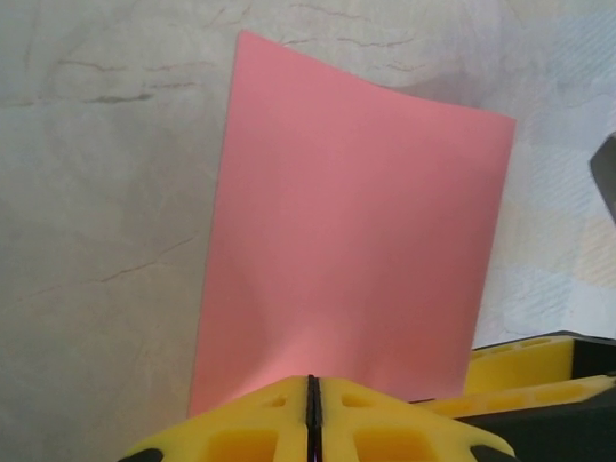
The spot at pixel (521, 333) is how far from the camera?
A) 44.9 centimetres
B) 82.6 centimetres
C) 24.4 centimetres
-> C)
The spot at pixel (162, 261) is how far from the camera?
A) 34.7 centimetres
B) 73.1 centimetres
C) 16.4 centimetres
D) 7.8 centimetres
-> D)
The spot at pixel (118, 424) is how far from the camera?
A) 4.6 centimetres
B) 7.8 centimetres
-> B)
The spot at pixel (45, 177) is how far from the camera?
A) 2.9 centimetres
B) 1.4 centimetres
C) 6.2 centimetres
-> C)
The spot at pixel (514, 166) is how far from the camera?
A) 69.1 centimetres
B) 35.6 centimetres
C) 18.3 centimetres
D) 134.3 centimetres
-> C)
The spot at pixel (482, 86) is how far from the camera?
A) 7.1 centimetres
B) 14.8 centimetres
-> B)
